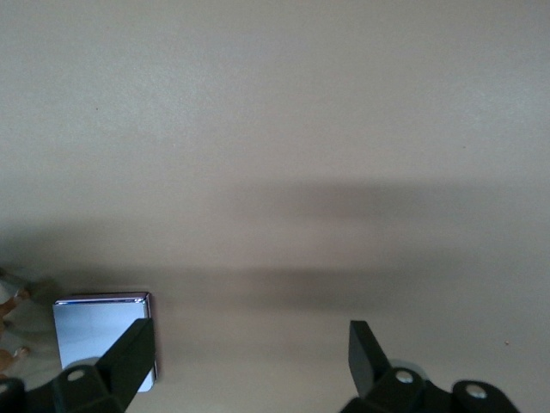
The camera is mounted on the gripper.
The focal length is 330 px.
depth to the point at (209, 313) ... 11.3 inches
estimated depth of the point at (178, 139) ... 10.3 inches
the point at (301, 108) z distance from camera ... 10.1 inches
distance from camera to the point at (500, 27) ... 9.6 inches
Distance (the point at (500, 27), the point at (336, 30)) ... 4.8 inches
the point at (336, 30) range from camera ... 9.7 inches
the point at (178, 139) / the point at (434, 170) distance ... 8.0 inches
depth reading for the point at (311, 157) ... 10.3 inches
